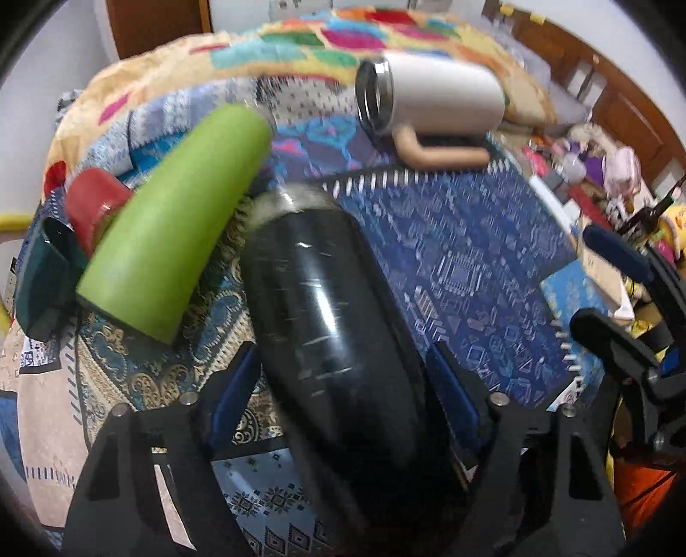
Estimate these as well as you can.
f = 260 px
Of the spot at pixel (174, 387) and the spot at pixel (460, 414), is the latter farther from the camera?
No

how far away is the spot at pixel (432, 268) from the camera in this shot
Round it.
About 16 cm

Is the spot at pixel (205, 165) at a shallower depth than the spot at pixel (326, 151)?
Yes

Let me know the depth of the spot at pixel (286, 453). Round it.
About 11 cm

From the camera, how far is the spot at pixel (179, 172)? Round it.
About 12 cm

